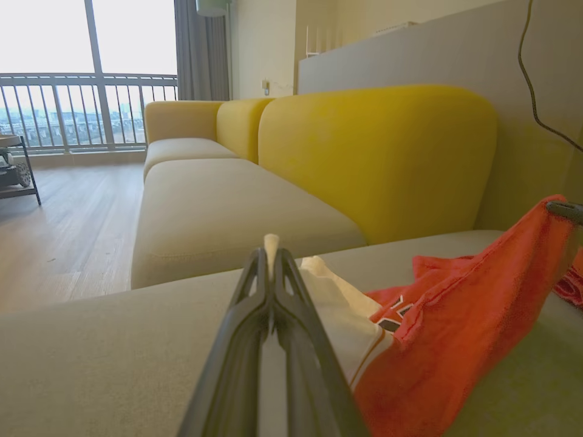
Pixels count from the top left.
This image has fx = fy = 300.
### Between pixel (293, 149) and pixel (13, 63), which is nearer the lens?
pixel (293, 149)

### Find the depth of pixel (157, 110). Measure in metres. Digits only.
2.58

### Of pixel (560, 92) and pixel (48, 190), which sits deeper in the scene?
pixel (48, 190)

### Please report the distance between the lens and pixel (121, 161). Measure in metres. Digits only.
3.38

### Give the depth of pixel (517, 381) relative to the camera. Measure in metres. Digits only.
0.28

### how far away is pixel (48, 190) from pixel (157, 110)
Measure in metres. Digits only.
1.11

